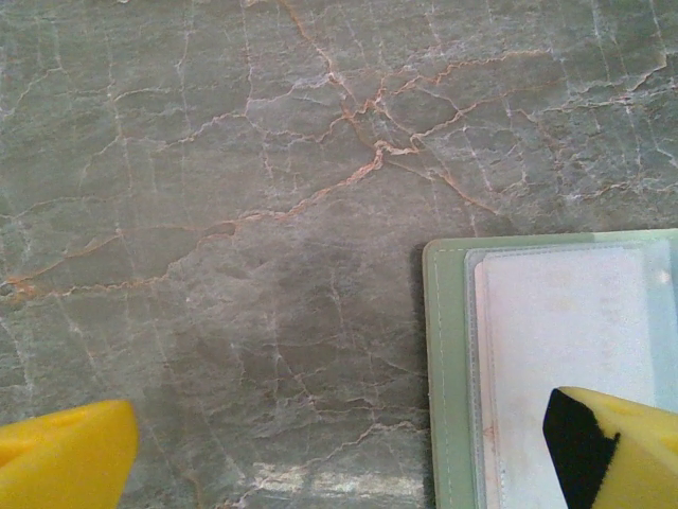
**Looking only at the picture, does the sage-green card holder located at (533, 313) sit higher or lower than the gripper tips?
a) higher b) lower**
a

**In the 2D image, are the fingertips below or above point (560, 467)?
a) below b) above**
b

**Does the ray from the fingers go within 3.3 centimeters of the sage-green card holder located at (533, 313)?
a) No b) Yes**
a

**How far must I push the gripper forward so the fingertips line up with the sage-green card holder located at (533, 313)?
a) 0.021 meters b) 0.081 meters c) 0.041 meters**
c

